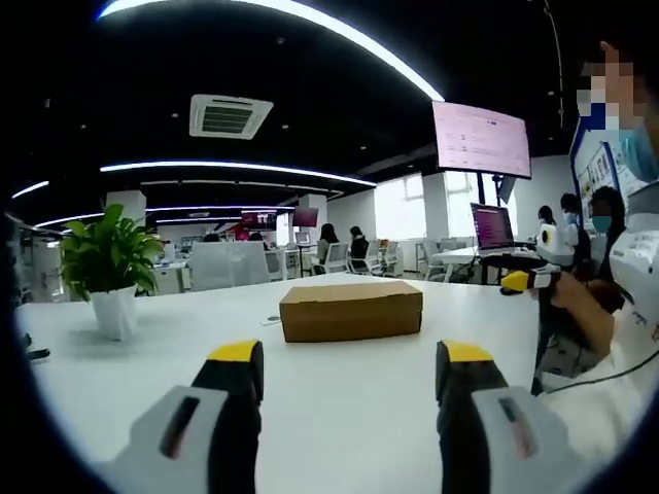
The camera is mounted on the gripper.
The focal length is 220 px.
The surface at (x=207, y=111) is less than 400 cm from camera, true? Yes.
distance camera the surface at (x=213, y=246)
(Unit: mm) 1050 mm.
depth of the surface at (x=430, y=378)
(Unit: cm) 26.5 cm.
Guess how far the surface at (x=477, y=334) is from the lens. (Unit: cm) 37.0 cm.
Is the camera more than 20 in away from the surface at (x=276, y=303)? Yes.
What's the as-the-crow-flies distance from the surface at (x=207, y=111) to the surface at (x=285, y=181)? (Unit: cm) 376.8 cm.
